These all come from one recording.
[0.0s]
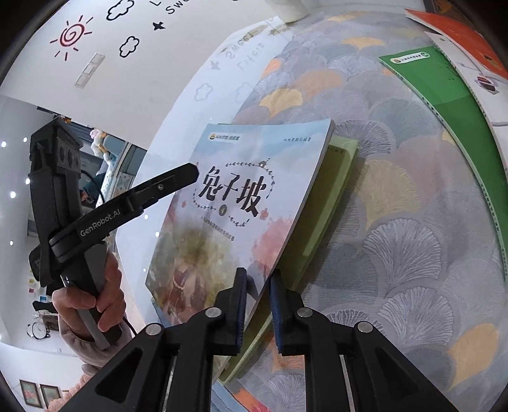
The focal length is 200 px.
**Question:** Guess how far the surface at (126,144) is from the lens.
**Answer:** 113.8 centimeters

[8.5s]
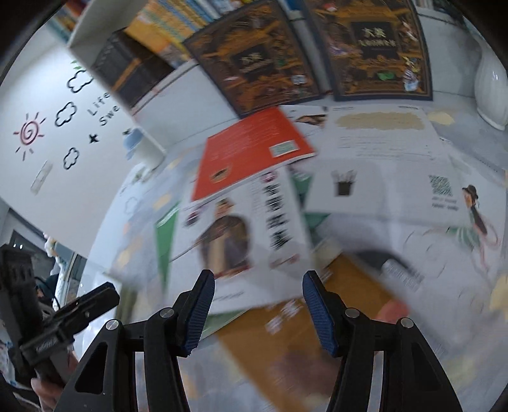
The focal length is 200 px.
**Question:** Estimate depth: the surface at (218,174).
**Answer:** 26.0 centimeters

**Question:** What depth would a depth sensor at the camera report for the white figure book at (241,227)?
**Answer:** 19.4 centimeters

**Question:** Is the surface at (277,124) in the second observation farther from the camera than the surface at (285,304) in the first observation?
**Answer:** yes

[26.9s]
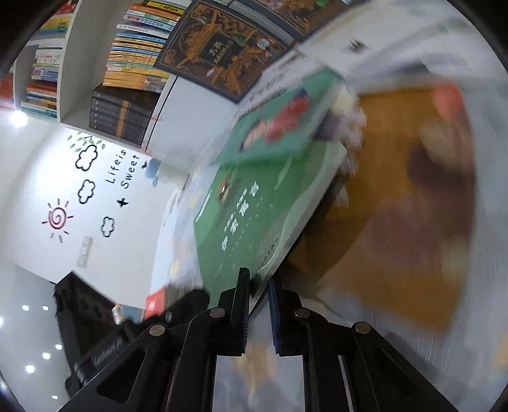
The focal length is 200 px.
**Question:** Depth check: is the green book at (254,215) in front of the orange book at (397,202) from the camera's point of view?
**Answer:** no

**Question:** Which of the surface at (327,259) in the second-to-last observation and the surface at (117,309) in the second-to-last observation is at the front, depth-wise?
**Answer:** the surface at (327,259) in the second-to-last observation

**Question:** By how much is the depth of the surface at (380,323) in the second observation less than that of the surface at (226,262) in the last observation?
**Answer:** 10.7 centimeters

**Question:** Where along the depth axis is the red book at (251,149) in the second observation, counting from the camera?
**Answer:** 26.7 centimeters

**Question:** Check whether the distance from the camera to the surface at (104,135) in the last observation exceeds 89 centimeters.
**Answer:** no

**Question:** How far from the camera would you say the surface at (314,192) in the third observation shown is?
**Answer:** 10.8 centimeters

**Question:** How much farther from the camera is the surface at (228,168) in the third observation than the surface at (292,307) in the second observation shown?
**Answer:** 9.3 centimeters

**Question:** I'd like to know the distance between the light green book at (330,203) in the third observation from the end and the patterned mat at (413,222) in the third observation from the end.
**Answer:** 5.6 centimeters

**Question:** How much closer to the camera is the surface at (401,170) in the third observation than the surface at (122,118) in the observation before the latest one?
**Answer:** 119.3 centimeters

